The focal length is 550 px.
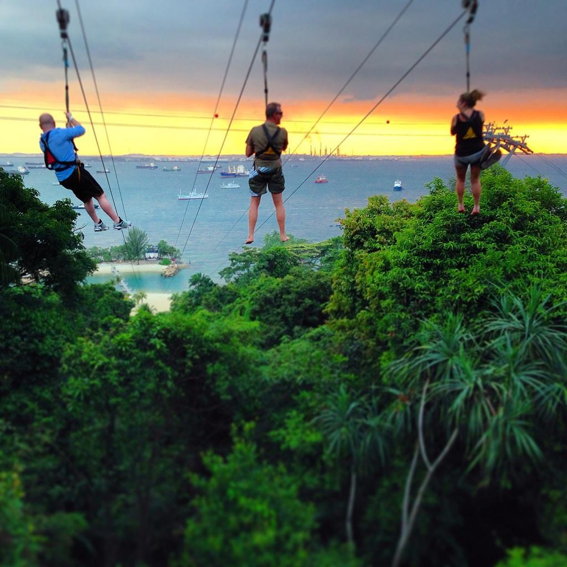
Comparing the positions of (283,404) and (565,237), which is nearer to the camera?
(283,404)

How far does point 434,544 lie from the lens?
7.60 meters

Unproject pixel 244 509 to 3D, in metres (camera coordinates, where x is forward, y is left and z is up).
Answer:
(7.12, 0.51, -2.95)

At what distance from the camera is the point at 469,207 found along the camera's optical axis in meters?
13.5

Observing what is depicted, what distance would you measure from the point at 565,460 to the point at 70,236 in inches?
545

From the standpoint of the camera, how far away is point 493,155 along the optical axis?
8531 millimetres

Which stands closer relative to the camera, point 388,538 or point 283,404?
point 388,538

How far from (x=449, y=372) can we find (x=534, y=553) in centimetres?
294

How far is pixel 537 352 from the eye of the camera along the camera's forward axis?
9.09 m

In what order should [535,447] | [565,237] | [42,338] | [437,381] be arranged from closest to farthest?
[535,447], [437,381], [42,338], [565,237]

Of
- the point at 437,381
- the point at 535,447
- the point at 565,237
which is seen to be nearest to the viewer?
the point at 535,447

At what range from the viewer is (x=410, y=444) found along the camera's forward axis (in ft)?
27.8

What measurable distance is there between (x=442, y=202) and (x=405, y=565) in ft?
30.5

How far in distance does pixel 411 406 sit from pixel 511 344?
215cm

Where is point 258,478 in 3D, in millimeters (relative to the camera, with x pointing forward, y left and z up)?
(7539, 347, -2684)

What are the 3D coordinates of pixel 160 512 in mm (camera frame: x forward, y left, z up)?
(8102, 1818, -3393)

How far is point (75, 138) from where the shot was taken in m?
7.85

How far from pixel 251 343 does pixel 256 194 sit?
171 inches

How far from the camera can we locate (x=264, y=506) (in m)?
6.92

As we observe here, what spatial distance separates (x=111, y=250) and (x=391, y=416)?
5561cm

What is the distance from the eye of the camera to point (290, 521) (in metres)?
7.11

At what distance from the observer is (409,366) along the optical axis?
914cm

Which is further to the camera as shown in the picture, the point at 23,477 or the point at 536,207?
the point at 536,207
